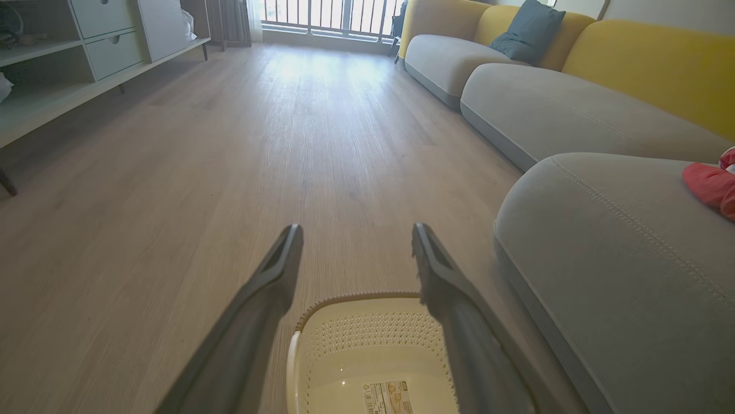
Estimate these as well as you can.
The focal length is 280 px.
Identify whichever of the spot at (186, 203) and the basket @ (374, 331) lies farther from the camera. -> spot at (186, 203)
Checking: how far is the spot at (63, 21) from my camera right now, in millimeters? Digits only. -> 870
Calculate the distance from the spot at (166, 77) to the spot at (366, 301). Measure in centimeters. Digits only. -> 199.3
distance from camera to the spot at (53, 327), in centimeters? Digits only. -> 51.1
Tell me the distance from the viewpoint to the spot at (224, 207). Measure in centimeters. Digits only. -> 84.5
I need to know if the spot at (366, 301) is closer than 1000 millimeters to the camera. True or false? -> True.
